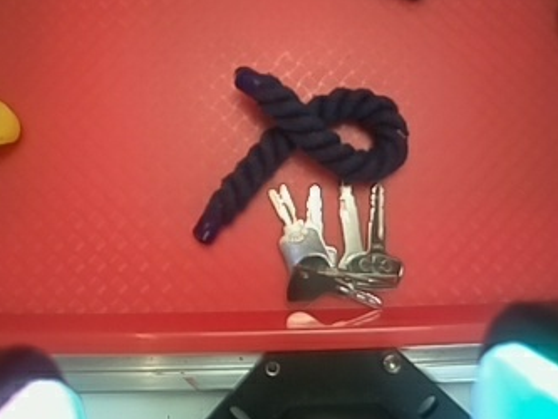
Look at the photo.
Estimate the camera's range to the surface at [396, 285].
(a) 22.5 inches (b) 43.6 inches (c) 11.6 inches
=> c
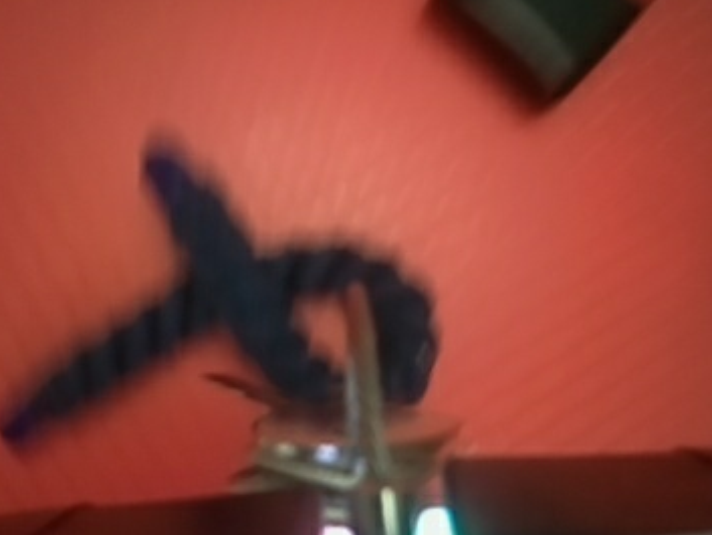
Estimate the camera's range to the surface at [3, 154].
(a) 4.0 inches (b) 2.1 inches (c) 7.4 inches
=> c
